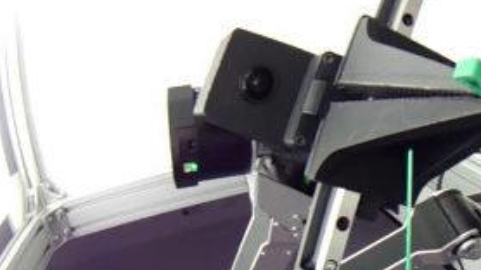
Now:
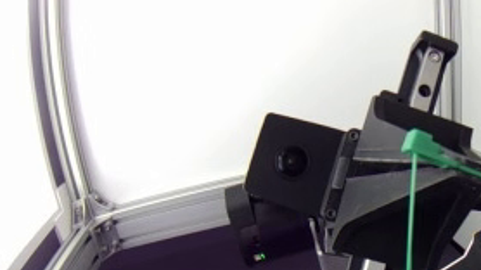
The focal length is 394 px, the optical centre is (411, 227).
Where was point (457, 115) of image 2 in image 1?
hidden
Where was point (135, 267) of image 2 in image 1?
[91, 260]
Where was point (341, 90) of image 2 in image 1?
hidden
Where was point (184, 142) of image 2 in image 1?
[132, 127]
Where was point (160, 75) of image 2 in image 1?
[109, 60]
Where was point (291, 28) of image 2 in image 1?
[238, 11]
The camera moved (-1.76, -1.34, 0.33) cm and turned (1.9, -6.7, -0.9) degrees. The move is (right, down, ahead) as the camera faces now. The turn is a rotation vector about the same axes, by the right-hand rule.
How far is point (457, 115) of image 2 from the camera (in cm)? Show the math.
Match in image 1: hidden, so can't triangulate
Estimated depth ≈ 77.9 cm
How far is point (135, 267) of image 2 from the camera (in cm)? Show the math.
Match in image 1: (91, 260)
Lens distortion: too large to triangulate
Estimated depth ≈ 216.3 cm
